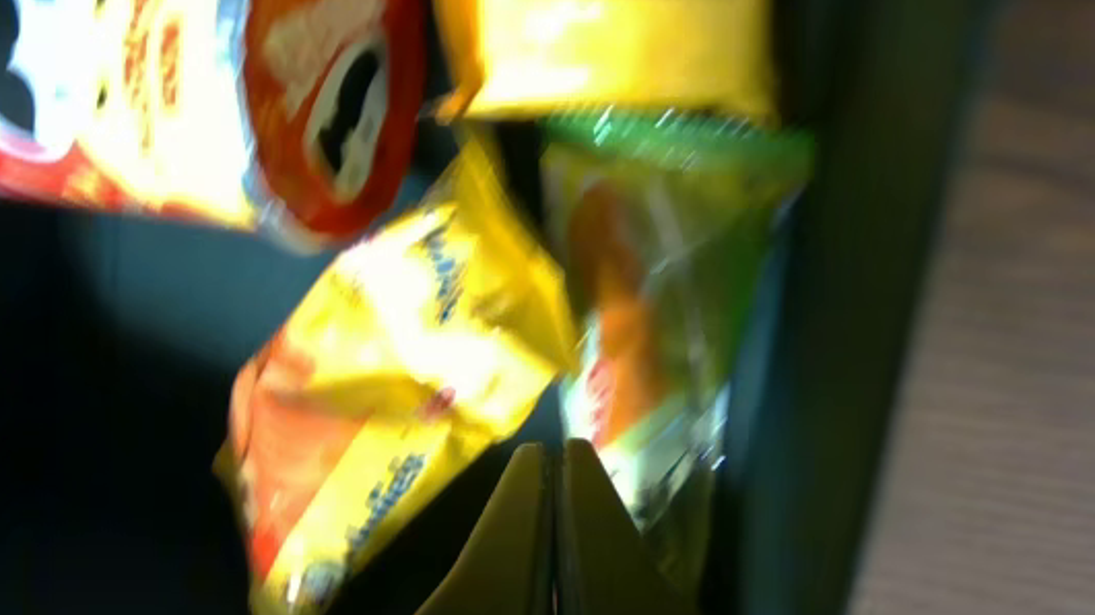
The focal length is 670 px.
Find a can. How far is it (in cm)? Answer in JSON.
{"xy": [159, 54], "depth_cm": 9.6}
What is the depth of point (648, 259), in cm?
12.9
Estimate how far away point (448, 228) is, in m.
0.127
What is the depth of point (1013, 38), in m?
0.142
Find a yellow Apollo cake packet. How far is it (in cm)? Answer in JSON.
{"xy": [411, 362], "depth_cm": 12.9}
